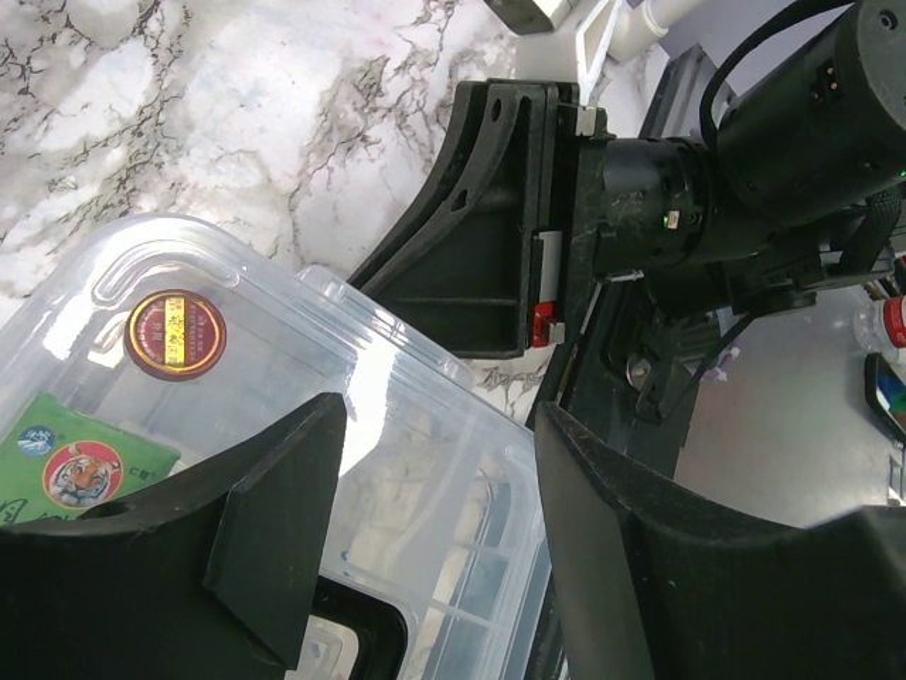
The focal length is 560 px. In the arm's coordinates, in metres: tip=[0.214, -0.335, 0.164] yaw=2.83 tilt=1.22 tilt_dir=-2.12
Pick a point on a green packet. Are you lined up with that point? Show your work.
Green packet: at (68, 461)
Spot straight below the gripper: (394, 425)
Offset right in the picture ≈ -0.080 m
Offset up in the picture ≈ -0.014 m
Picture right, in the arm's axes = (cos(yaw), sin(yaw)) = (cos(2.83), sin(2.83)) = (-0.952, 0.307)
Picture up, in the arm's axes = (-sin(yaw), cos(yaw)) = (-0.307, -0.952)
Move = offset right * picture right + offset up * picture up = -0.080 * (-0.952, 0.307) + (-0.014) * (-0.307, -0.952) = (0.080, -0.011) m
Target = tip + move = (0.214, -0.335) + (0.080, -0.011) = (0.294, -0.346) m
Distance to move = sqrt(0.080^2 + (-0.011)^2) = 0.081 m
Lined up (within 0.02 m)? 0.081 >= 0.02, so no
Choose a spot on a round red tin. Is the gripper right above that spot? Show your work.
Round red tin: at (177, 336)
Spot straight below the gripper: (394, 425)
Offset right in the picture ≈ -0.062 m
Offset up in the picture ≈ 0.019 m
Picture right, in the arm's axes = (cos(yaw), sin(yaw)) = (cos(2.83), sin(2.83)) = (-0.952, 0.307)
Picture up, in the arm's axes = (-sin(yaw), cos(yaw)) = (-0.307, -0.952)
Move = offset right * picture right + offset up * picture up = -0.062 * (-0.952, 0.307) + 0.019 * (-0.307, -0.952) = (0.053, -0.037) m
Target = tip + move = (0.214, -0.335) + (0.053, -0.037) = (0.267, -0.372) m
Distance to move = sqrt(0.053^2 + (-0.037)^2) = 0.065 m
Lined up (within 0.02 m)? 0.065 >= 0.02, so no
